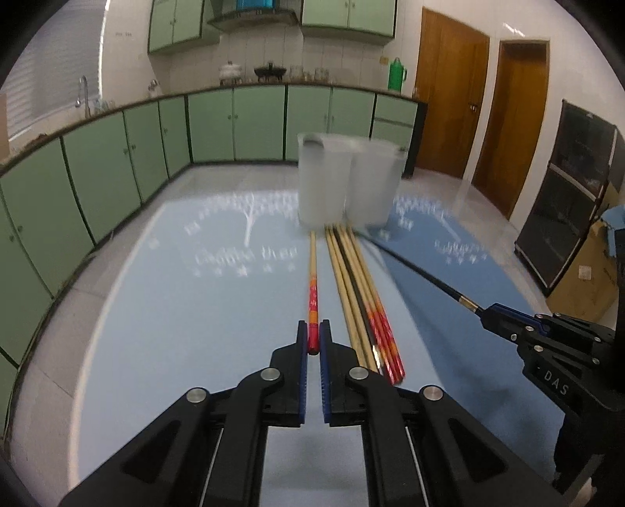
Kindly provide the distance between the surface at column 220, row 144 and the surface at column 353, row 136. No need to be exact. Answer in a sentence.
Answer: That's roughly 121 centimetres.
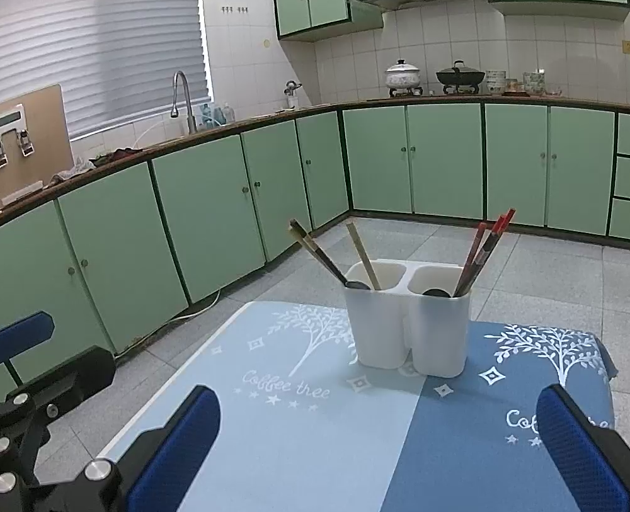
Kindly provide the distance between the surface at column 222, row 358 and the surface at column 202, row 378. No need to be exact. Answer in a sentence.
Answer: That's roughly 5 centimetres.
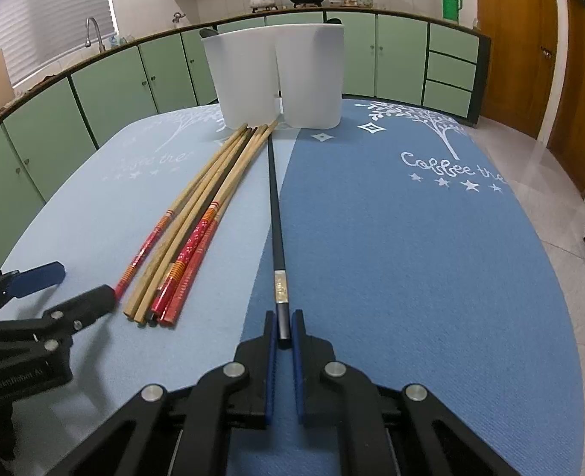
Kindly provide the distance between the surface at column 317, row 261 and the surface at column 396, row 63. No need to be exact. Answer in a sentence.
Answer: That's roughly 198 centimetres.
